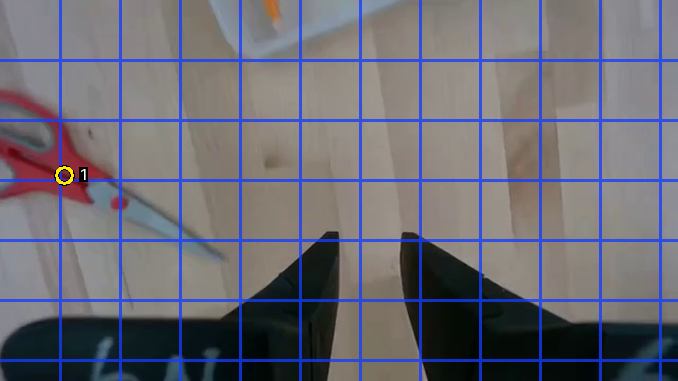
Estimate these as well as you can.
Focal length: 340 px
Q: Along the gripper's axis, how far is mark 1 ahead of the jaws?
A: about 11.7 centimetres
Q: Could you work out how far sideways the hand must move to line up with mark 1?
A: 19.2 centimetres left
